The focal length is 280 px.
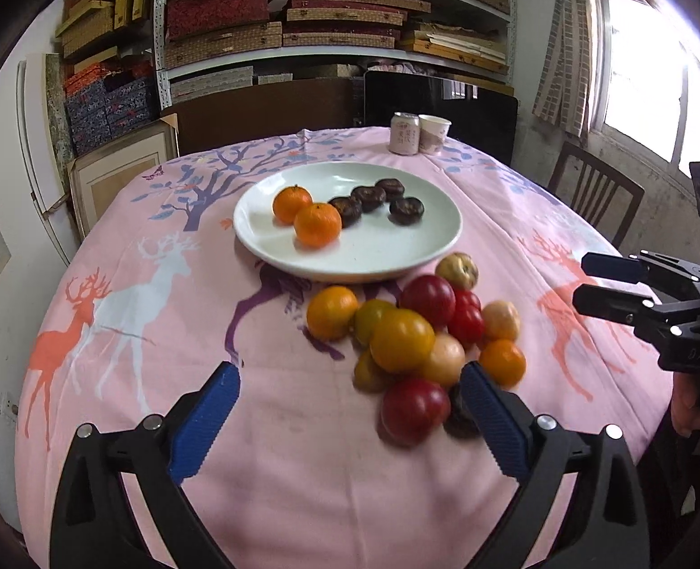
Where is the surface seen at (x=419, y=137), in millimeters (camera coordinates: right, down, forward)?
(151, -321, 530)

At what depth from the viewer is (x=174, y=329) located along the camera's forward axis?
20.3 cm

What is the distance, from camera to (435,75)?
117.3 cm

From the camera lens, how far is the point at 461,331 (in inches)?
7.25

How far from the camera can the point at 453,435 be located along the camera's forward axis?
0.15m

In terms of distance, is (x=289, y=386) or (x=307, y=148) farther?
(x=307, y=148)

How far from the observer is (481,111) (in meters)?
1.16

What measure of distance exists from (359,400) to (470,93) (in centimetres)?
154.9

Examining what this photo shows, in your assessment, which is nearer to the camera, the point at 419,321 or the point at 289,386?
the point at 419,321

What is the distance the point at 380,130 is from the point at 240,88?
2.446 feet

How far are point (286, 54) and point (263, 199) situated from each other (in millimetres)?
1077

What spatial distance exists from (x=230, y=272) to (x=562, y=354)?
0.32m

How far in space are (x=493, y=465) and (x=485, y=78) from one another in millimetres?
1840

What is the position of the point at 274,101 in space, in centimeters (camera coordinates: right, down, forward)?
(-33.5, -81.2, 100.4)

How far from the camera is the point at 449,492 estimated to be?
0.12 m

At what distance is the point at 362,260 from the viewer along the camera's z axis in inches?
10.48

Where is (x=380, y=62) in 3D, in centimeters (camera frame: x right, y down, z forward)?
(15.6, -112.0, 106.2)

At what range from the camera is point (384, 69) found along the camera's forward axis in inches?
41.66

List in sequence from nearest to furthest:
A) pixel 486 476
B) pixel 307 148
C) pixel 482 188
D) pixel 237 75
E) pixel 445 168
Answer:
1. pixel 486 476
2. pixel 482 188
3. pixel 445 168
4. pixel 307 148
5. pixel 237 75

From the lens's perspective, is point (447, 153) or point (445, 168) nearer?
point (445, 168)

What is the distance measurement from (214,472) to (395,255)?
9.50 inches

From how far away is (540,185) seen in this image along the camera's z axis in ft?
4.32

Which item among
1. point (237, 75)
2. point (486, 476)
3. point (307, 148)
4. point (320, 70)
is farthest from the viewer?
point (320, 70)
